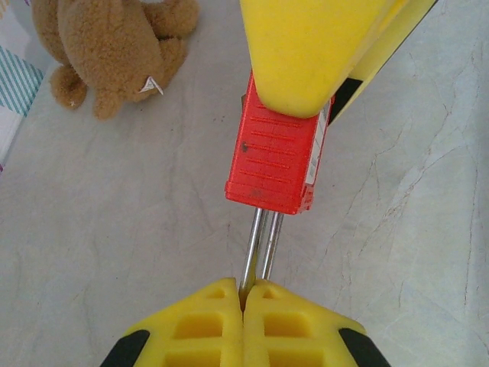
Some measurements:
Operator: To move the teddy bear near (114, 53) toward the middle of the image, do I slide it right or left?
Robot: right
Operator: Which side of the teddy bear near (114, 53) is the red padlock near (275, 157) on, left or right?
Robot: right
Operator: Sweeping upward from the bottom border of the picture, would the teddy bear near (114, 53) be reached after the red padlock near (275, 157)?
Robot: yes
